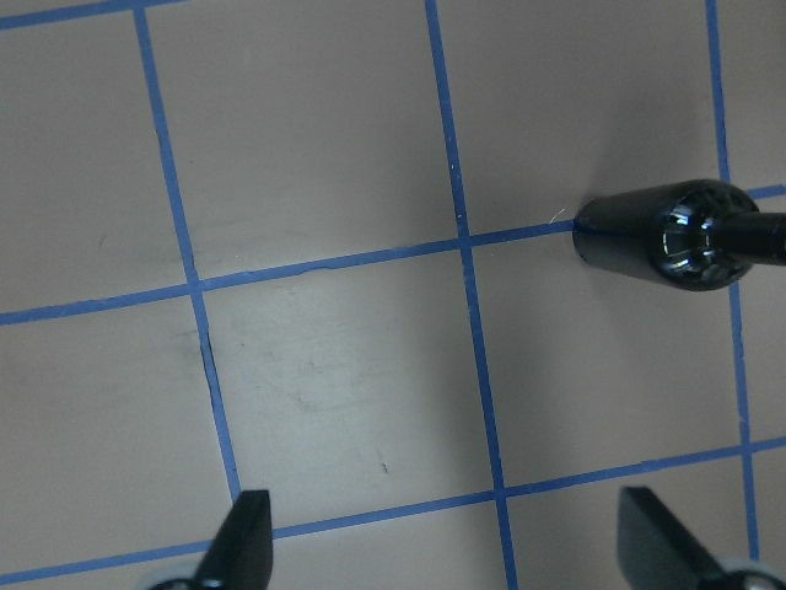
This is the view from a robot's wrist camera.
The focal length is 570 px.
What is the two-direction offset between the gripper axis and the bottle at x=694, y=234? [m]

right: 0.168 m, up: 0.076 m

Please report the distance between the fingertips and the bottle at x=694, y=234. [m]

0.266 m

